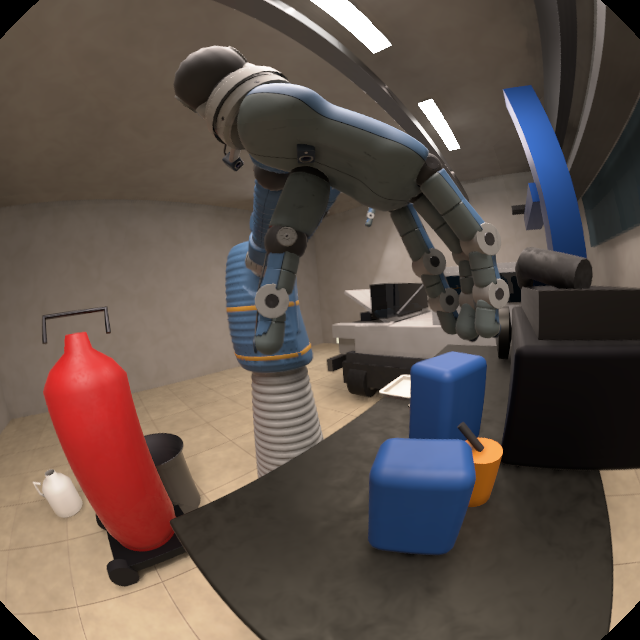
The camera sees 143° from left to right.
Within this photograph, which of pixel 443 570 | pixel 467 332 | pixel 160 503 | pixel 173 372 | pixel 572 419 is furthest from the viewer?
pixel 173 372

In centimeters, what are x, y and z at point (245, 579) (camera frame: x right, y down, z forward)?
(-14.3, 49.7, 29.5)

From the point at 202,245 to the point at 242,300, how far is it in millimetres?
4506

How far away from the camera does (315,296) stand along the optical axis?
7.29 meters

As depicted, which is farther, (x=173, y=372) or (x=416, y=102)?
(x=173, y=372)

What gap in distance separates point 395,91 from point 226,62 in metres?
3.03

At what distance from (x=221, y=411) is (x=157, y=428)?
0.90 meters

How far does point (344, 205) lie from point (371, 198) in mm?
6382

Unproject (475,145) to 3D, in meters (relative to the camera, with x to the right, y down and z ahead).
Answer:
(2.435, -2.733, 2.841)

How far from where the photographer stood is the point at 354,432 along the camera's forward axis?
2.917 ft

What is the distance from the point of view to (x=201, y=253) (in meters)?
4.77

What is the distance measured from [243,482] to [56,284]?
4.33m

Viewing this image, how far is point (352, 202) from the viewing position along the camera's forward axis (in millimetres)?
5753

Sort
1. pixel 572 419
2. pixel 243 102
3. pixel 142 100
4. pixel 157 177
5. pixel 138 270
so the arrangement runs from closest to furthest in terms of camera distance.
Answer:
pixel 243 102 → pixel 572 419 → pixel 142 100 → pixel 157 177 → pixel 138 270

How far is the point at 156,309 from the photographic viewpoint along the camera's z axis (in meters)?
4.10

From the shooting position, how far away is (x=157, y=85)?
1350 mm

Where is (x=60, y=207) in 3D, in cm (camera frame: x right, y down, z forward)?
(-451.4, -195.7, 249.1)

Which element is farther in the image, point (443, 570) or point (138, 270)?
point (138, 270)

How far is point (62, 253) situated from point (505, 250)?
807.6 centimetres

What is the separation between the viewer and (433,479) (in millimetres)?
306

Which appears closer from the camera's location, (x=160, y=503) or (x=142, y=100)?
(x=160, y=503)

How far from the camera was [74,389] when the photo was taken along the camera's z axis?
667mm

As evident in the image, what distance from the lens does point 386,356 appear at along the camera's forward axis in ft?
9.63
